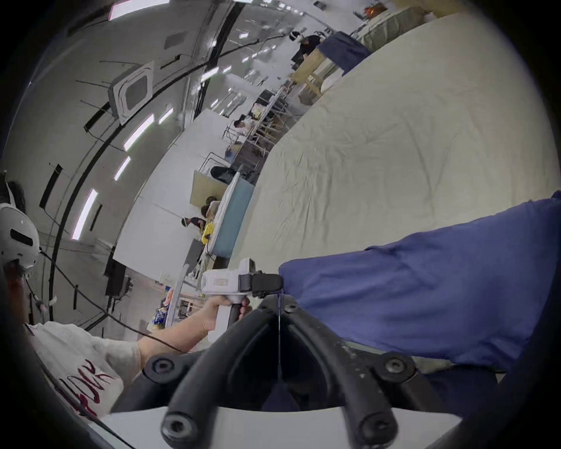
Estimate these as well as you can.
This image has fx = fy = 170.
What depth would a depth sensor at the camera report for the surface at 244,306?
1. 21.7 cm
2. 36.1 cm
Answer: 2
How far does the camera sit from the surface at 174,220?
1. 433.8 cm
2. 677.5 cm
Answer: 1
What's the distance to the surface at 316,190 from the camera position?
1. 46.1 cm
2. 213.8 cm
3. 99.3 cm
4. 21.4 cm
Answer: 1
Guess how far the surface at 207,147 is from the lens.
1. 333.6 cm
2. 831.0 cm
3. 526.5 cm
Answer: 3
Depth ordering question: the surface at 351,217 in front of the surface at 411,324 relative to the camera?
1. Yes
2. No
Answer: 2
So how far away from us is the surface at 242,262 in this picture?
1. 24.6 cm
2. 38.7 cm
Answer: 2
